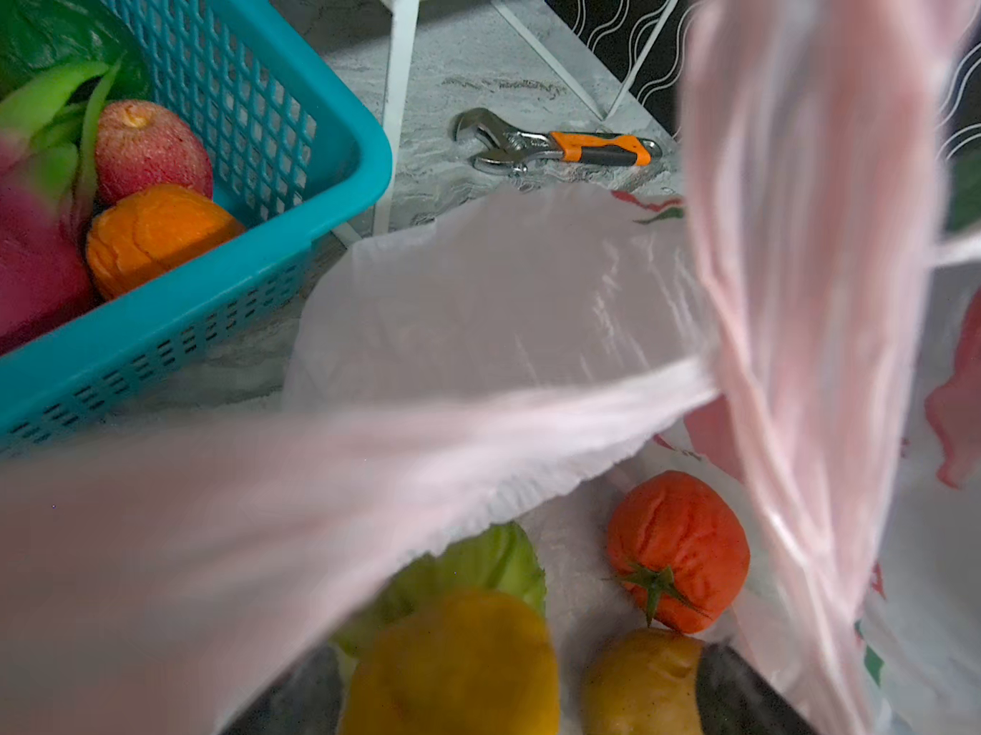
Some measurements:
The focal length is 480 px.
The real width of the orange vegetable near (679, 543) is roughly 6.9 cm.
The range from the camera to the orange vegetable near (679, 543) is 24.5 cm.
